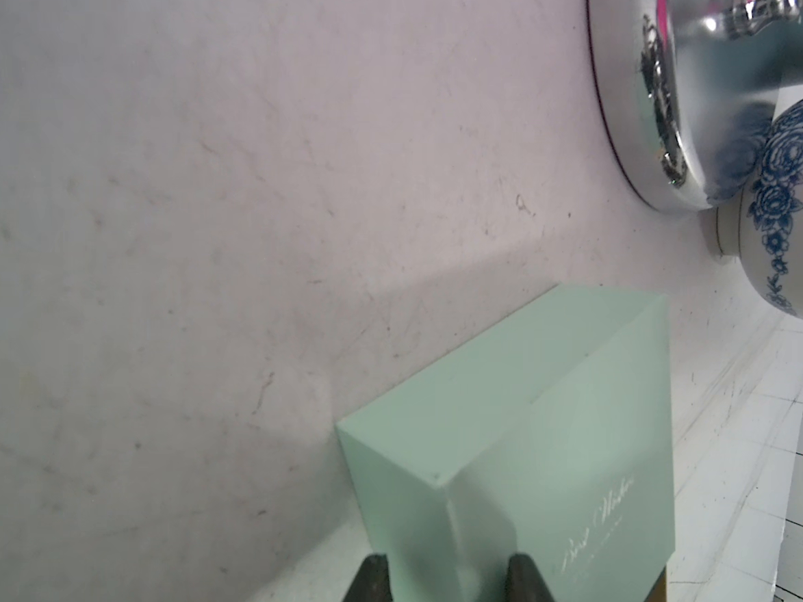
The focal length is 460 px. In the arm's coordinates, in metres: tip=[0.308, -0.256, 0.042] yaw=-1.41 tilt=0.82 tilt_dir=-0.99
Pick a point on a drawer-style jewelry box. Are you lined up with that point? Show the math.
Drawer-style jewelry box: pixel (538, 441)
Spot straight below the gripper: (421, 570)
Error right in the picture ≈ 0.019 m
Error up in the picture ≈ 0.025 m
Picture right, in the arm's axes = (cos(yaw), sin(yaw)) = (cos(-1.41), sin(-1.41)) = (0.160, -0.987)
Picture up, in the arm's axes = (-sin(yaw), cos(yaw)) = (0.987, 0.160)
Move = error right · picture right + error up · picture up = 0.019 · (0.160, -0.987) + 0.025 · (0.987, 0.160) = (0.028, -0.015) m
New position = tip + move = (0.308, -0.256) + (0.028, -0.015) = (0.336, -0.271) m
Length of the move = √(0.028² + (-0.015)²) = 0.032 m
Lined up (within 0.02 m)? 0.032 ≥ 0.02, so no
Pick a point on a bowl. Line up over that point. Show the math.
Bowl: pixel (802, 208)
Spot straight below the gripper: (421, 570)
Error right in the picture ≈ 0.202 m
Error up in the picture ≈ 0.073 m
Picture right, in the arm's axes = (cos(yaw), sin(yaw)) = (cos(-1.41), sin(-1.41)) = (0.160, -0.987)
Picture up, in the arm's axes = (-sin(yaw), cos(yaw)) = (0.987, 0.160)
Move = error right · picture right + error up · picture up = 0.202 · (0.160, -0.987) + 0.073 · (0.987, 0.160) = (0.104, -0.188) m
New position = tip + move = (0.308, -0.256) + (0.104, -0.188) = (0.412, -0.444) m
Length of the move = √(0.104² + (-0.188)²) = 0.215 m
Lined up before the move (within 0.02 m)? 0.215 ≥ 0.02, so no
